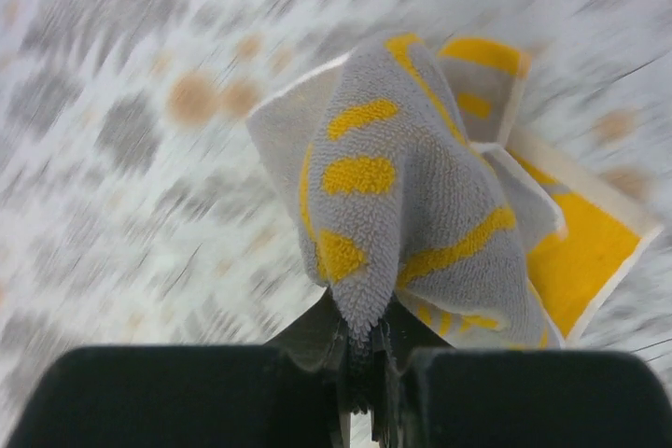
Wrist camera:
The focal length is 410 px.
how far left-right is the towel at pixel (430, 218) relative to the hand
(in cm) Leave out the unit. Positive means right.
2.2
